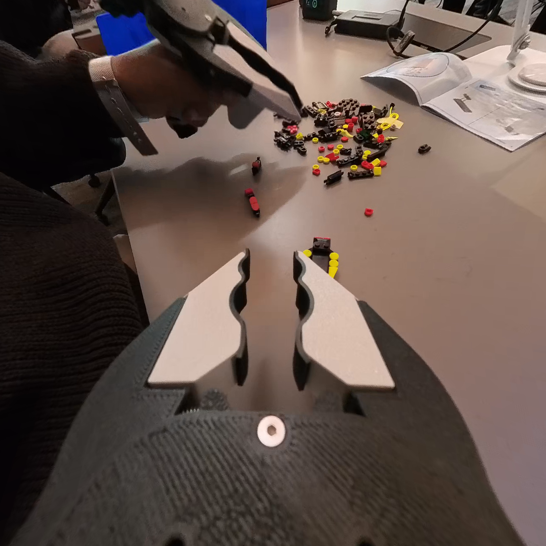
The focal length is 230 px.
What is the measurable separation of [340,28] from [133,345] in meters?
0.712

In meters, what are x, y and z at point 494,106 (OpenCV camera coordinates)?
(0.296, -0.223, 0.307)

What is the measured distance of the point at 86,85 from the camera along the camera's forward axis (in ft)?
0.776

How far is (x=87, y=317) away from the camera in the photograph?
0.160m

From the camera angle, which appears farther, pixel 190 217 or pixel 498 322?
pixel 190 217

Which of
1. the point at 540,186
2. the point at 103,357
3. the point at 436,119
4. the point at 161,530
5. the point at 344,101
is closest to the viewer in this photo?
the point at 161,530

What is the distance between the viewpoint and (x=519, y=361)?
16.2 cm

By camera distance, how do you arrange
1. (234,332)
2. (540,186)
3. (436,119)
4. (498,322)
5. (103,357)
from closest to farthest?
(234,332)
(103,357)
(498,322)
(540,186)
(436,119)

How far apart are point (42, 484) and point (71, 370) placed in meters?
0.056

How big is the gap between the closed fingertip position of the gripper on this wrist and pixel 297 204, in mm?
125

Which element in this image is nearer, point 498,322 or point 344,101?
point 498,322

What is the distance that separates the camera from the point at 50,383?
135 millimetres

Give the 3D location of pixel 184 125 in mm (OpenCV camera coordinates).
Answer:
(-107, -178, 277)

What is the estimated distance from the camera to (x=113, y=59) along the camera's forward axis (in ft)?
0.762

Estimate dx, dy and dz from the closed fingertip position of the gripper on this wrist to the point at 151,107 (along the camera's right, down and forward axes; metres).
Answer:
(-0.135, -0.169, 0.101)

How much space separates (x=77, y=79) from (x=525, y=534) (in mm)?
486

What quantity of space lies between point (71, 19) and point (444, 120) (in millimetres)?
1004

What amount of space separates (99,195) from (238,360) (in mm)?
1767

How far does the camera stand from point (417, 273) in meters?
0.203

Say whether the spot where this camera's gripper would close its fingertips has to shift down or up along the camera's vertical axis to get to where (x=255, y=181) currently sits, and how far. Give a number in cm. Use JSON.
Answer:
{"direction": "up", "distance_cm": 9.9}

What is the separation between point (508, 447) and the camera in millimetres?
140

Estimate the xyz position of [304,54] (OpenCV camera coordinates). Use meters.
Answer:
(0.063, -0.440, 0.461)

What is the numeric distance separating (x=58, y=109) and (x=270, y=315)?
30.9 cm

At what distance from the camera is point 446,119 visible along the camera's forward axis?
1.018ft

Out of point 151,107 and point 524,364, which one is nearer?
point 524,364

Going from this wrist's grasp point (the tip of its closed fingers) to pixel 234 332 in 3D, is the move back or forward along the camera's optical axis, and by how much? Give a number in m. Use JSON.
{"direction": "back", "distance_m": 0.074}

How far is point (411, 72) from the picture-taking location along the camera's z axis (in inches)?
13.45
